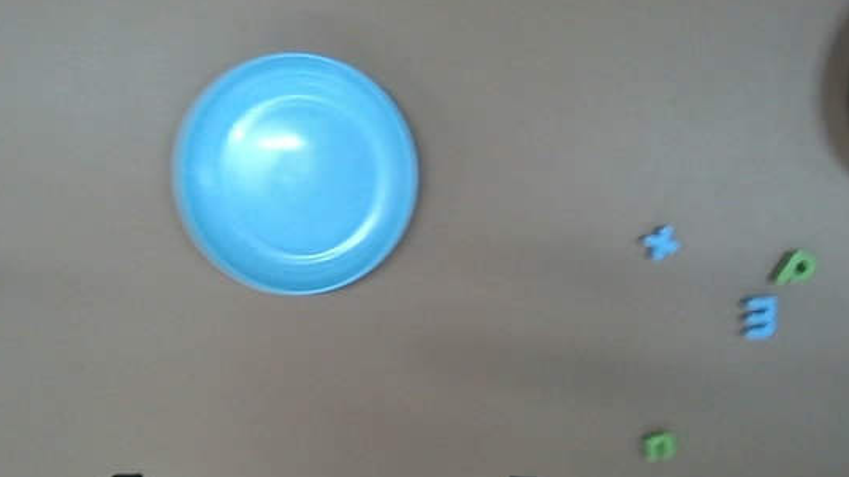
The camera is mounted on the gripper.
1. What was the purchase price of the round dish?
The price of the dish cannot be determined from the photograph.
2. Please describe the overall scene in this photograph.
The photograph shows a plain brownish-grey surface viewed from above, with a round blue plate in the upper left. Four small letter-shaped pieces, two blue and two green, are scattered towards the right side. A dark object is partly visible at the upper right edge.
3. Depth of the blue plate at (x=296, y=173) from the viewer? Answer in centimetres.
52.8 cm
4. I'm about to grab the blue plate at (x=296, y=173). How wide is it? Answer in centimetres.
20.5 cm
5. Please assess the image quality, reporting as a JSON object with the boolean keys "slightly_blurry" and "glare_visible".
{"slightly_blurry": true, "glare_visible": true}
